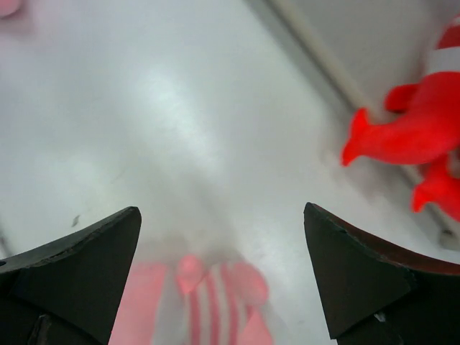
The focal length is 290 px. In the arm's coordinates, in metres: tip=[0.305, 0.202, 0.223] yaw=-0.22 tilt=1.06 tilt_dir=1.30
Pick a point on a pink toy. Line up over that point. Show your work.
Pink toy: at (194, 305)
Spot straight below the gripper: (213, 220)
Gap right in the picture ≈ -0.020 m
Gap up in the picture ≈ -0.080 m
Picture right, in the arm's axes = (cos(yaw), sin(yaw)) = (cos(-0.22), sin(-0.22)) = (0.976, -0.218)
Picture up, in the arm's axes = (-sin(yaw), cos(yaw)) = (0.218, 0.976)
Move = gap right × picture right + gap up × picture up = -0.020 × (0.976, -0.218) + (-0.080) × (0.218, 0.976) = (-0.037, -0.074) m
Target = tip + move = (0.305, 0.202) + (-0.037, -0.074) = (0.268, 0.128) m
Length of the move = √((-0.037)² + (-0.074)²) = 0.083 m
Already lined up (within 0.02 m)? 0.083 ≥ 0.02, so no
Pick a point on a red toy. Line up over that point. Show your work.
Red toy: at (425, 132)
Spot straight below the gripper: (213, 220)
Gap right in the picture ≈ 0.182 m
Gap up in the picture ≈ 0.071 m
Picture right, in the arm's axes = (cos(yaw), sin(yaw)) = (cos(-0.22), sin(-0.22)) = (0.976, -0.218)
Picture up, in the arm's axes = (-sin(yaw), cos(yaw)) = (0.218, 0.976)
Move = gap right × picture right + gap up × picture up = 0.182 × (0.976, -0.218) + 0.071 × (0.218, 0.976) = (0.193, 0.030) m
Target = tip + move = (0.305, 0.202) + (0.193, 0.030) = (0.498, 0.232) m
Length of the move = √(0.193² + 0.030²) = 0.195 m
Already lined up (within 0.02 m)? 0.195 ≥ 0.02, so no
